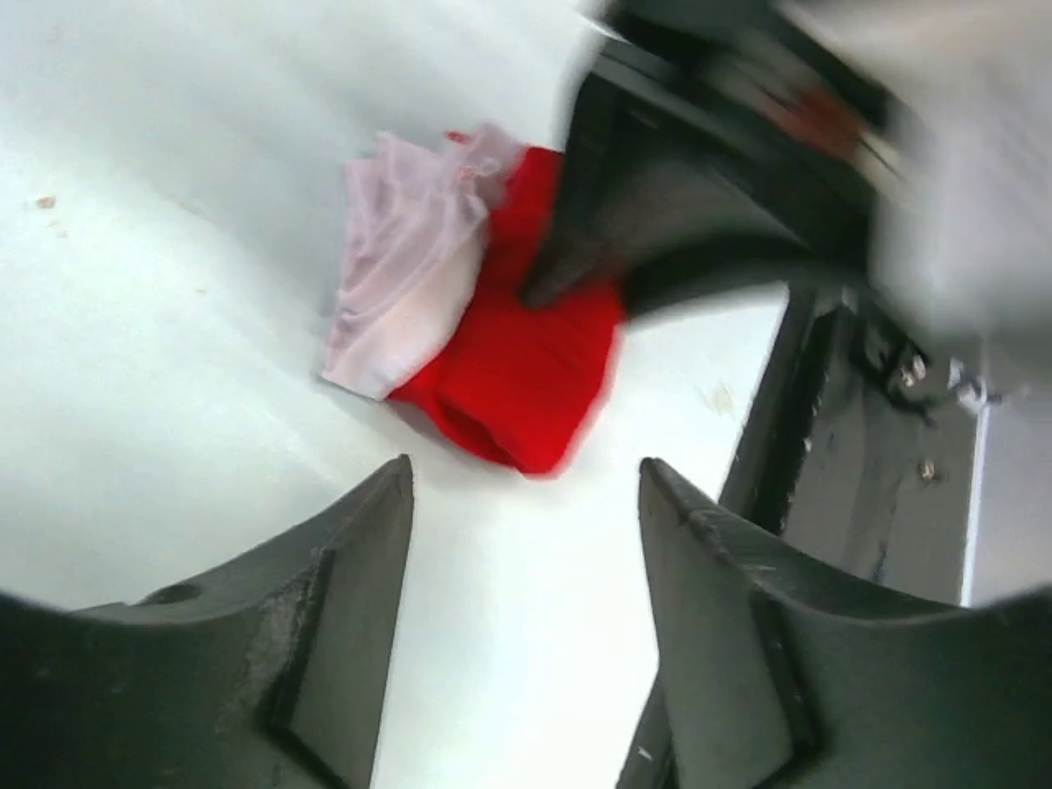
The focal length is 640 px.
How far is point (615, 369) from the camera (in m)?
0.27
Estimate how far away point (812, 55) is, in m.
0.12
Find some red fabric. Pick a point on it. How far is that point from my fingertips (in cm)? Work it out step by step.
Where the fingertips would meet: at (523, 476), depth ≈ 14.9 cm
Red fabric: at (513, 387), depth ≈ 20.0 cm
Forward = object depth − fingertip depth = 20.0 − 14.9 = 5.1 cm
Right of the fingertips ≈ -0.4 cm
Down from the fingertips ≈ -2.2 cm
Total distance = √(forward² + right² + down²) = √(5.1² + (-0.4)² + (-2.2)²) = 5.6 cm
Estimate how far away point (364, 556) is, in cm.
10.4
